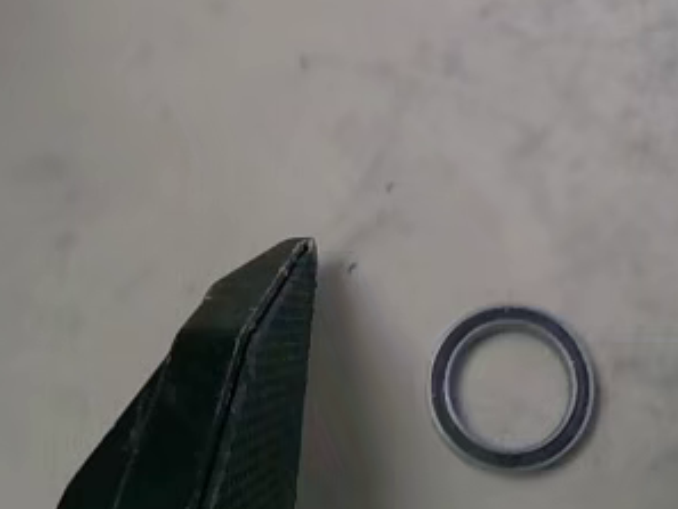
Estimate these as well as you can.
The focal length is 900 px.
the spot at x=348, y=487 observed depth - 10.7 cm.
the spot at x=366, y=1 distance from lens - 12.5 cm.
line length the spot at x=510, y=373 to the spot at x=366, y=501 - 2.2 cm.
